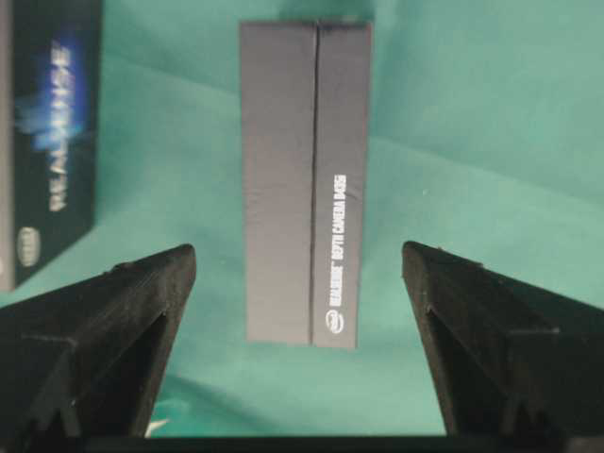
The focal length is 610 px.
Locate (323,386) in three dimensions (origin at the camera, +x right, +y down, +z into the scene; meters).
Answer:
(0.016, 0.100, 0.402)

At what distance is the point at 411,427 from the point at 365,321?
8.5cm

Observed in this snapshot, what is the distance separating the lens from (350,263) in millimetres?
269

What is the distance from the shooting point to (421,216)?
35.2cm

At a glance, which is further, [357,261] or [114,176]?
[114,176]

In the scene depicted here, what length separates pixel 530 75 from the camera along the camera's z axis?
12.47 inches

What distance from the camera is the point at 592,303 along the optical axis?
361 millimetres

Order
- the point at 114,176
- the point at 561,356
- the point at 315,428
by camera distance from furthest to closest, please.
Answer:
1. the point at 315,428
2. the point at 114,176
3. the point at 561,356

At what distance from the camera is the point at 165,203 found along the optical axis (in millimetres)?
366

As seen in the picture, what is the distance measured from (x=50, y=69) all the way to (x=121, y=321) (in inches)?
8.58

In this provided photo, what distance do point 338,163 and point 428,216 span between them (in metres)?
0.12

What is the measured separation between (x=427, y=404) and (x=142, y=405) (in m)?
0.31

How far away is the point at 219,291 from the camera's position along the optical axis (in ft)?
1.26

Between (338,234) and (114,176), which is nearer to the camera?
(338,234)

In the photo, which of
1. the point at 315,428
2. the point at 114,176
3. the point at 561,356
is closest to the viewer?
the point at 561,356

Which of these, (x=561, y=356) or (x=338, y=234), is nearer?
(x=561, y=356)

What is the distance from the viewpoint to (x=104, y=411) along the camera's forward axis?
4.68 inches

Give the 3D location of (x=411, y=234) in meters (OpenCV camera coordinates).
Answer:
(0.066, 0.000, 0.357)

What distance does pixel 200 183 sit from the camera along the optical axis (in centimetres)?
35.9

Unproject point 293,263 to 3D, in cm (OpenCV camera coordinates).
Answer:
(-0.2, 1.3, 27.2)

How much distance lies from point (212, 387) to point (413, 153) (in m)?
0.20

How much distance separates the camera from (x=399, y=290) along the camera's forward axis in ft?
1.22

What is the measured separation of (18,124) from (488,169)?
238 millimetres
